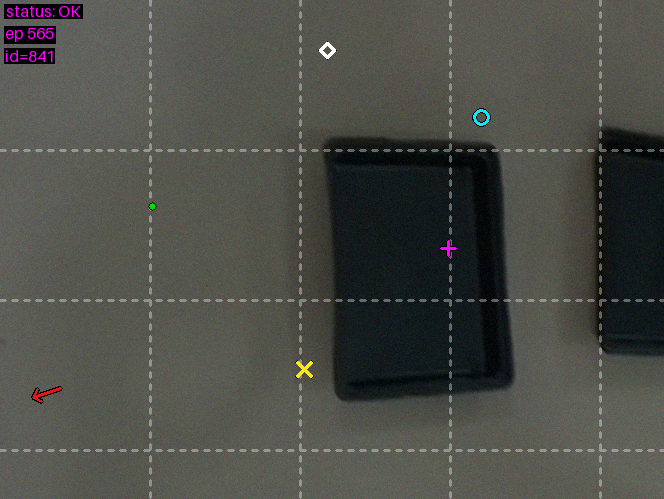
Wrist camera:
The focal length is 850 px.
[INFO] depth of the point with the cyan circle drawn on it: 0.674 metres
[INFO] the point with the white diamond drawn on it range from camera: 0.651 metres
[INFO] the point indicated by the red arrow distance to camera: 0.568 metres
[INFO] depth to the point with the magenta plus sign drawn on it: 0.650 metres
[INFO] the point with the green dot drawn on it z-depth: 0.606 metres
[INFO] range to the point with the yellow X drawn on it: 0.614 metres
